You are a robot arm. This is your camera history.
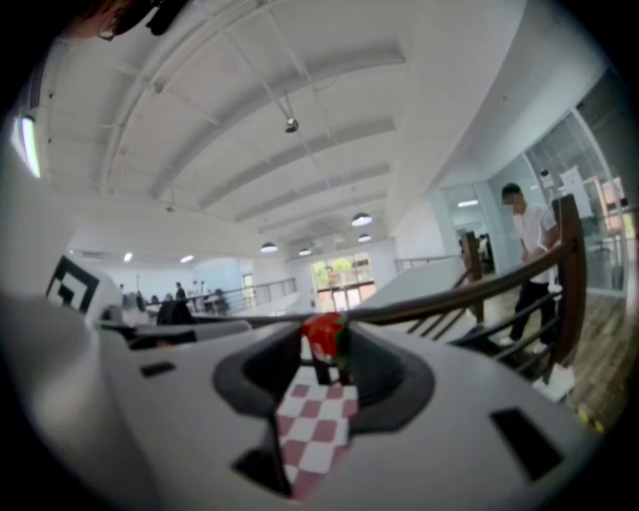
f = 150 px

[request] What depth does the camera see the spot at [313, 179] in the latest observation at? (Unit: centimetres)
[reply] About 405cm.
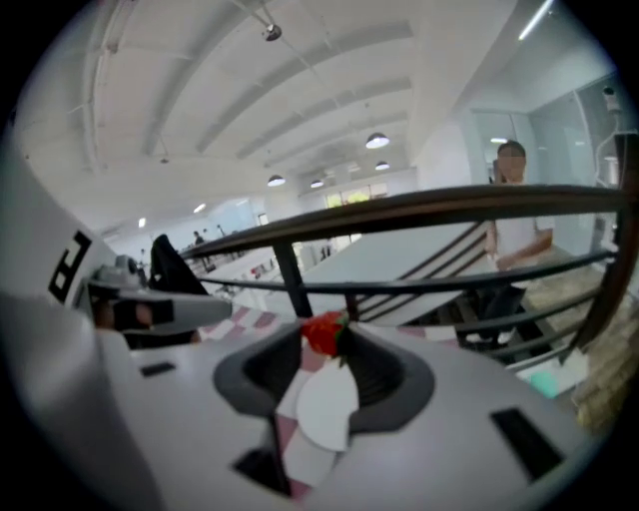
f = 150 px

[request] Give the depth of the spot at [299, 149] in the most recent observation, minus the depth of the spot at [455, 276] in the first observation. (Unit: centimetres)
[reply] 331cm.
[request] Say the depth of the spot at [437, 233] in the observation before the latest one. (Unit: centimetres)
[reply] About 263cm.
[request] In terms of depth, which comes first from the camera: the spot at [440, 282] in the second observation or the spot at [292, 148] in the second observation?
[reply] The spot at [440, 282] in the second observation.
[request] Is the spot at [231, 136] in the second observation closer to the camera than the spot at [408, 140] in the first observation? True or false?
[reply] False.
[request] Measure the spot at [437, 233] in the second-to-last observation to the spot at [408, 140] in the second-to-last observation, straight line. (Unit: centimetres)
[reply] About 187cm.
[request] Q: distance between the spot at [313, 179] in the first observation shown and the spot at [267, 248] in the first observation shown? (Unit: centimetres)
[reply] About 260cm.
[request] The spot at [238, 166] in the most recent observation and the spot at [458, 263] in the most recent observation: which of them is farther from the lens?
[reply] The spot at [238, 166] in the most recent observation.
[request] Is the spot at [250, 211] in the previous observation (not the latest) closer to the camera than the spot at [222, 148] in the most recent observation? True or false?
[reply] False.
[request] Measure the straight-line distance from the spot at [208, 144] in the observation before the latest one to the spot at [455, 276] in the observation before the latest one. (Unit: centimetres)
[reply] About 421cm.
